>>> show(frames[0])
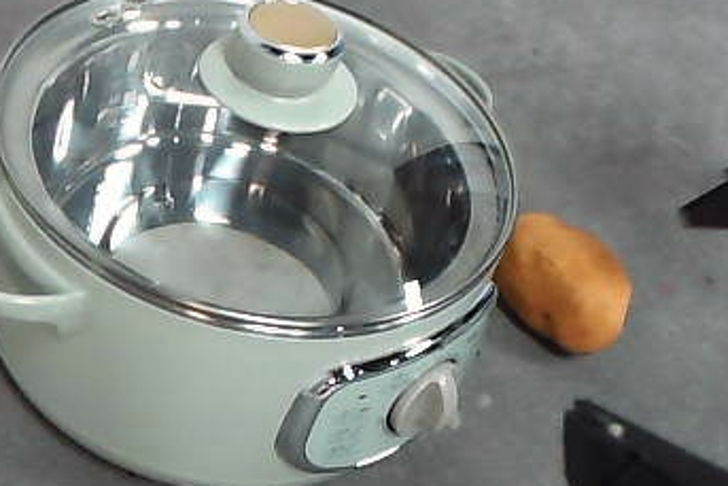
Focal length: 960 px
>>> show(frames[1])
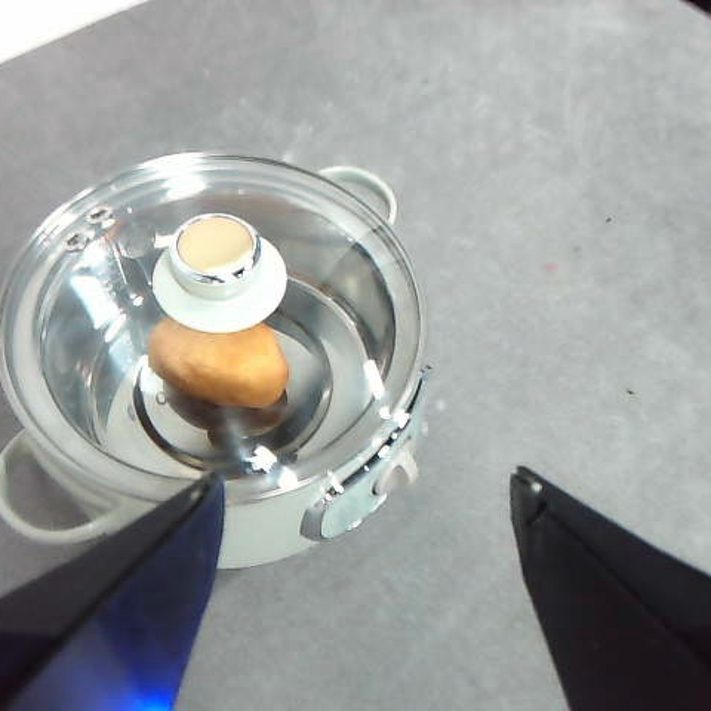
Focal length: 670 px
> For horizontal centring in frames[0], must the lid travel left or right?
right
